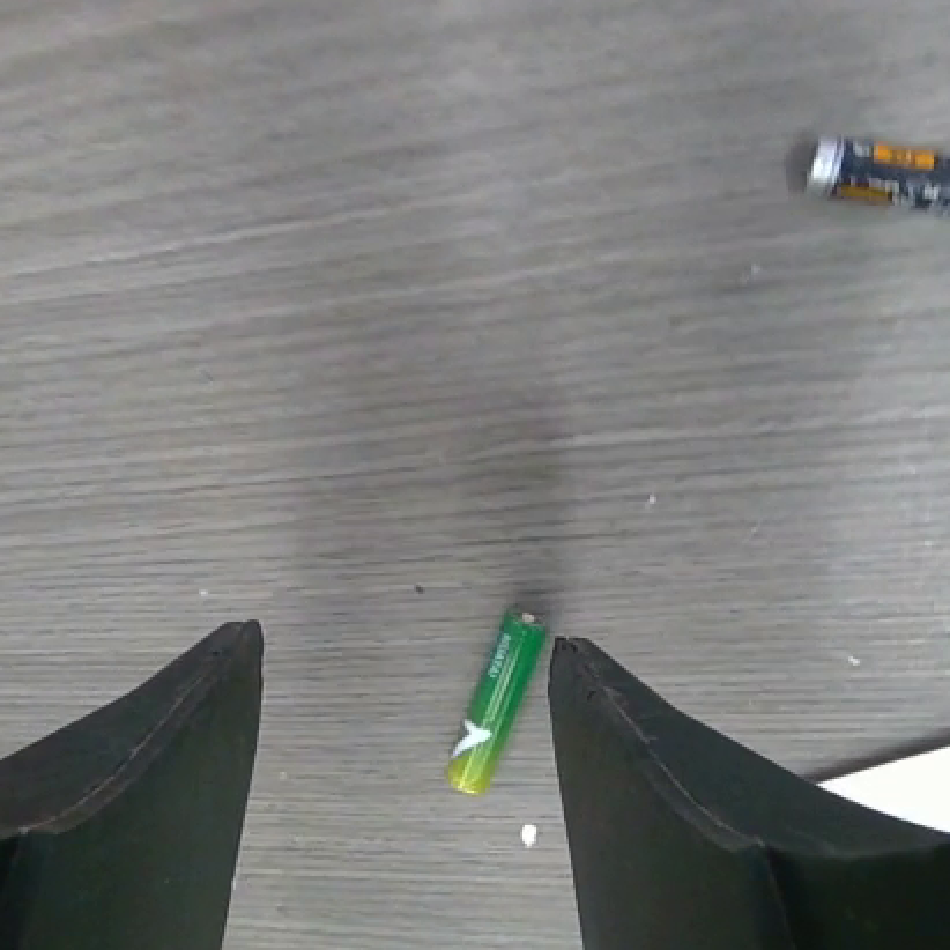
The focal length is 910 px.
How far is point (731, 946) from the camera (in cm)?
6.7
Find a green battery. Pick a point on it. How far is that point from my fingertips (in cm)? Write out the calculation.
Where the fingertips would meet: at (402, 656), depth: about 14.9 cm
Green battery: at (516, 652), depth: about 19.6 cm
Ahead = object depth - fingertip depth = 19.6 - 14.9 = 4.7 cm
Right of the fingertips: about 2.4 cm
Down from the fingertips: about 0.5 cm
Total distance = sqrt(ahead^2 + right^2 + down^2) = sqrt(4.7^2 + 2.4^2 + 0.5^2) = 5.3 cm
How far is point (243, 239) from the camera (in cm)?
19.7
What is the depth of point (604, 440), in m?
0.188
